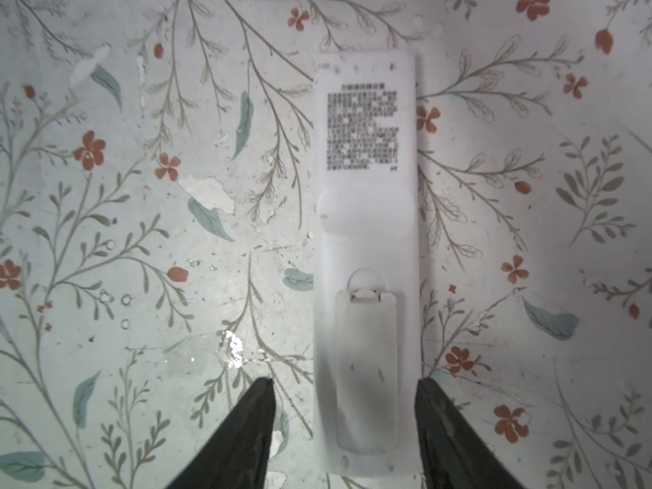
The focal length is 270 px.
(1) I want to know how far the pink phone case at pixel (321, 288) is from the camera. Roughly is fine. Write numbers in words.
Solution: not in frame
